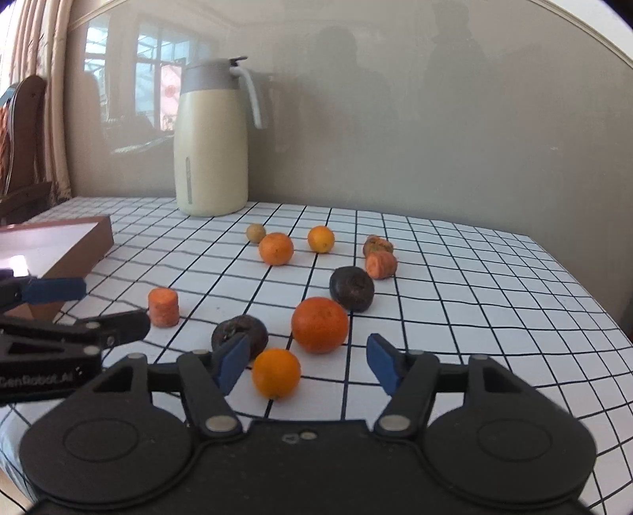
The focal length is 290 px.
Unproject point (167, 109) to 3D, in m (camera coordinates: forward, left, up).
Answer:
(0.520, 0.308, 0.345)

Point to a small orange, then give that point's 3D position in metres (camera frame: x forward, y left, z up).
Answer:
[276,373], at (0.168, 0.020, -0.063)

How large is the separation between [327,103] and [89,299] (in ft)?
1.589

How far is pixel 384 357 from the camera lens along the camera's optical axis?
0.101m

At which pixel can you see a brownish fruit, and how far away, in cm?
(378, 244), 33.4 cm

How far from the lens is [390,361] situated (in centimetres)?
9.5

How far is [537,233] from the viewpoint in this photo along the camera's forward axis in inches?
19.74

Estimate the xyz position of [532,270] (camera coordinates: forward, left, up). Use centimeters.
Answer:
(35.6, -34.0, -0.4)

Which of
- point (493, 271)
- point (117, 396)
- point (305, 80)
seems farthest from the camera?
point (305, 80)

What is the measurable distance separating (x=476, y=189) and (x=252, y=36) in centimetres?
52.9

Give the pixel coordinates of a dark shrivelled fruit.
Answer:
[239,327]

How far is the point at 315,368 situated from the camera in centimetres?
20.4

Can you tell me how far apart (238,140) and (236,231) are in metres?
0.156

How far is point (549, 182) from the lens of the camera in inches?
17.64

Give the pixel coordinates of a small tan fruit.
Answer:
[255, 232]

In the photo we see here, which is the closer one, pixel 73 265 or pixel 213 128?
pixel 73 265

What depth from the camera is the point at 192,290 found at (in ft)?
0.928

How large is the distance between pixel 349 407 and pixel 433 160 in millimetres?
476

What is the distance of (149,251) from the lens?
357 millimetres

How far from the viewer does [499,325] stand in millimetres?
247

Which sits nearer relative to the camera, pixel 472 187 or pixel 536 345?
pixel 536 345
